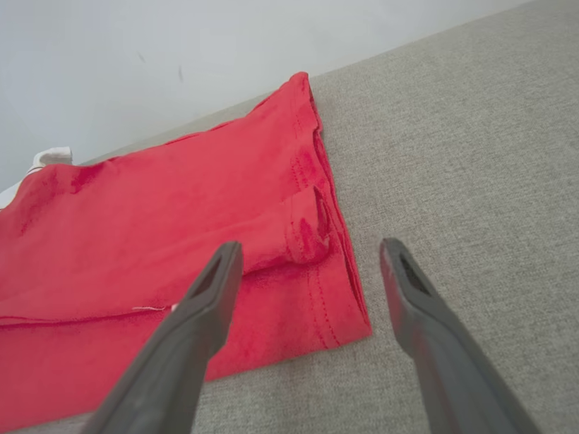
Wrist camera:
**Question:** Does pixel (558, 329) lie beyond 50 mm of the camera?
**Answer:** yes

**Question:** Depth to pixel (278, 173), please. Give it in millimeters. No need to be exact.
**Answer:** 234 mm

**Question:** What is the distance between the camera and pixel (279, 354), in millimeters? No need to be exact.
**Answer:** 145 mm

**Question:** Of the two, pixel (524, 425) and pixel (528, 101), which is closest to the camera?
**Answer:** pixel (524, 425)

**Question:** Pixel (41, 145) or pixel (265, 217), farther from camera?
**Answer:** pixel (41, 145)

